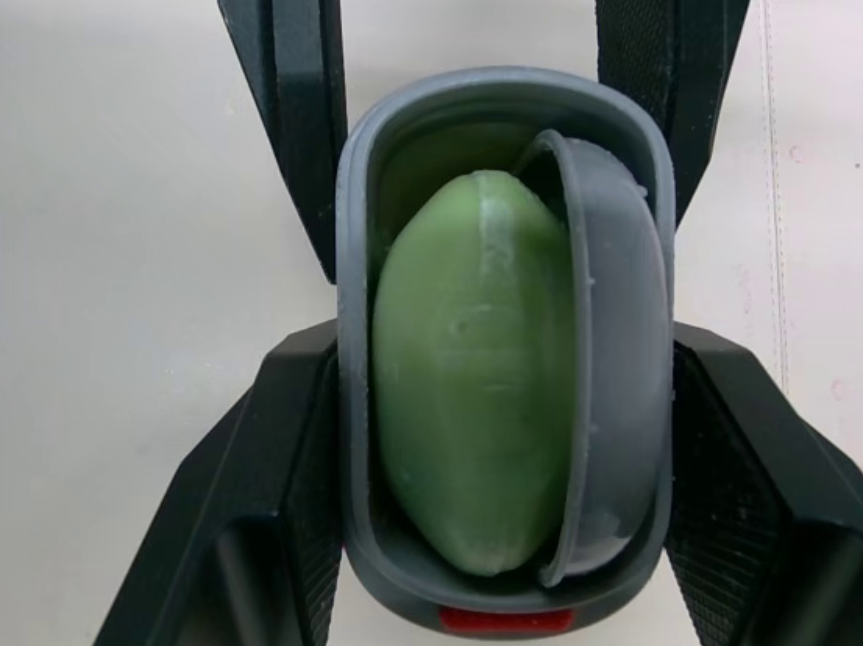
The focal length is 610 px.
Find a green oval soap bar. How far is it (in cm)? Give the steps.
Pixel: (468, 384)
Edge pixels: (474, 172), (474, 573)
Size in pixels = 573 − 172 = 401 px
Physical size ≈ 4.5 cm
Depth = focal length × physical size ÷ size in pixels = 610 × 4.5 ÷ 401 = 6.8 cm
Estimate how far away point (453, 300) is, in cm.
6.4
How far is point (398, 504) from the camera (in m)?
0.073
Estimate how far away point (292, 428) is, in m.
0.062
